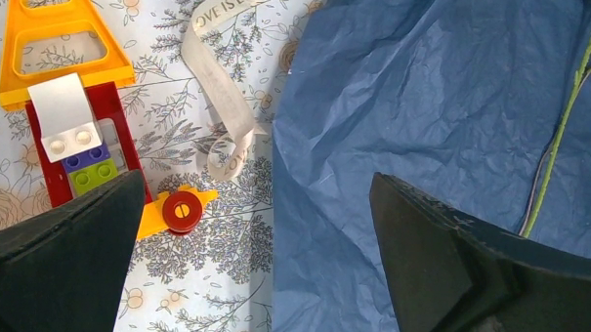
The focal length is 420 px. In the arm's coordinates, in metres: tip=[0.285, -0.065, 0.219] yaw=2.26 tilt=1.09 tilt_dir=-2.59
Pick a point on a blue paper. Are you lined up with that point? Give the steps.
Blue paper: pixel (445, 36)
Spot straight below the gripper: (202, 200)
Gap right in the picture ≈ 0.230 m
Gap up in the picture ≈ 0.160 m
Picture right, in the arm's axes = (cos(yaw), sin(yaw)) = (cos(2.26), sin(2.26)) = (-0.636, 0.772)
Picture up, in the arm's axes = (-sin(yaw), cos(yaw)) = (-0.772, -0.636)
Move = gap right · picture right + gap up · picture up = 0.230 · (-0.636, 0.772) + 0.160 · (-0.772, -0.636) = (-0.270, 0.076) m
Target = tip + move = (0.285, -0.065) + (-0.270, 0.076) = (0.015, 0.011) m
Length of the move = √((-0.270)² + 0.076²) = 0.280 m
Lined up (within 0.02 m)? 0.280 ≥ 0.02, so no
